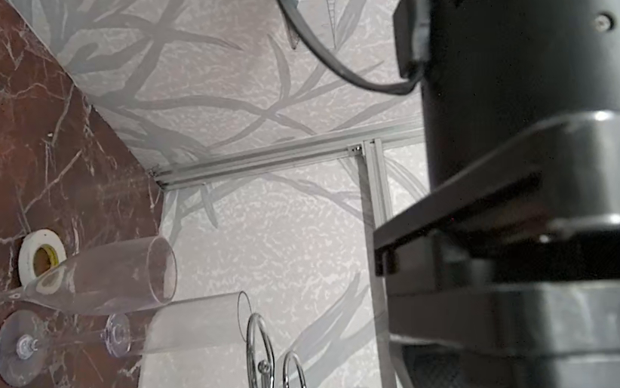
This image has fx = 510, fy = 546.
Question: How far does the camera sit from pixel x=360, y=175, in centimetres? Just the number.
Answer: 89.6

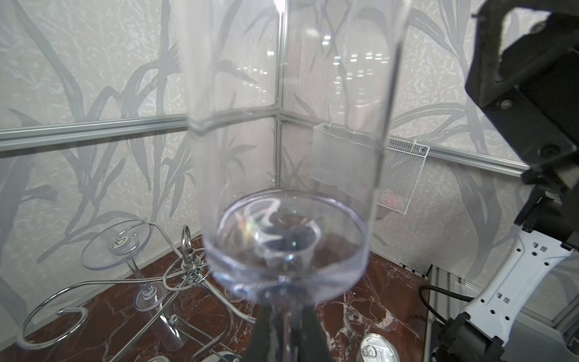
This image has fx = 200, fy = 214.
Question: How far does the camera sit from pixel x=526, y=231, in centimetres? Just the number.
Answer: 36.6

